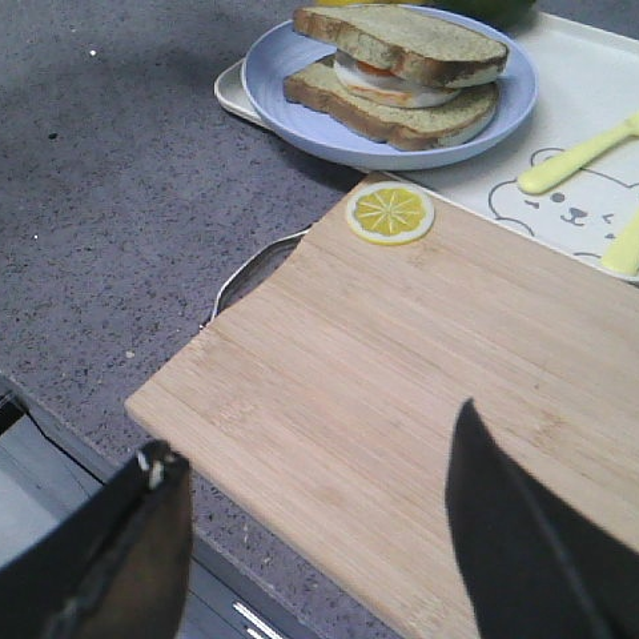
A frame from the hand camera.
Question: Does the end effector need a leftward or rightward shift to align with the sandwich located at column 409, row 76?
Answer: Right

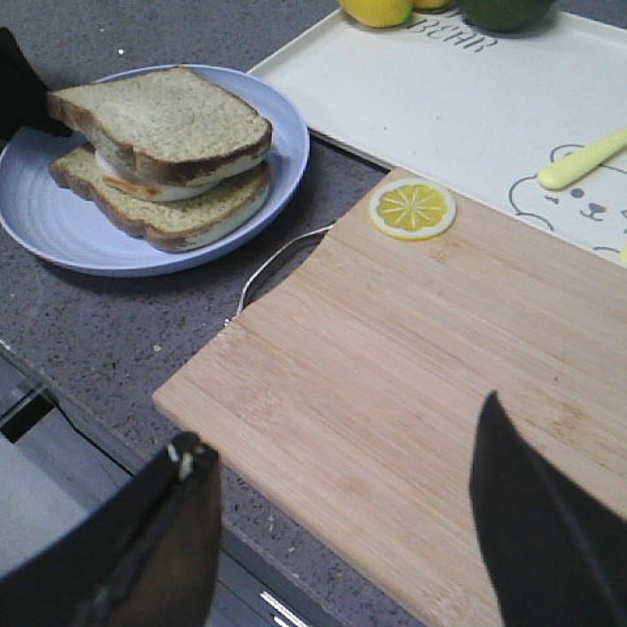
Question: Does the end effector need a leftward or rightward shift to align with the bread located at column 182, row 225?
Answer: Left

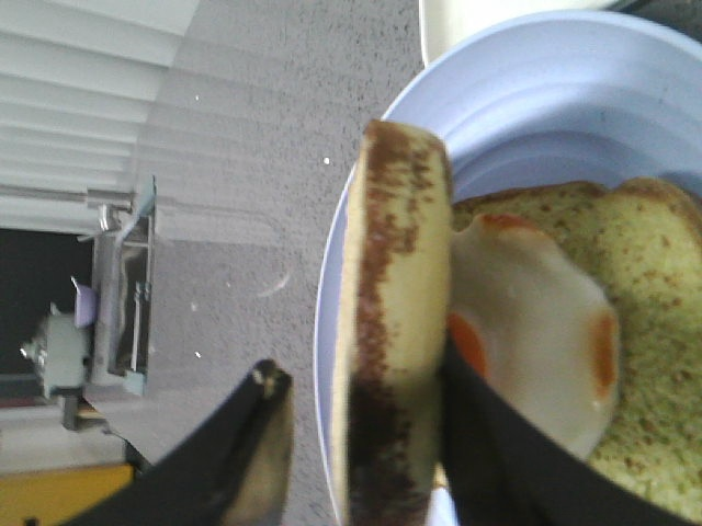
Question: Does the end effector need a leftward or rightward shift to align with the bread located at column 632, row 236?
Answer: Right

